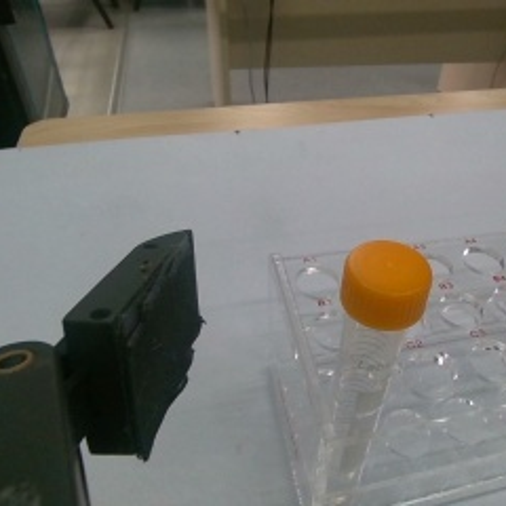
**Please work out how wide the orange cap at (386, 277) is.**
2 centimetres

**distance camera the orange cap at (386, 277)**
11 centimetres

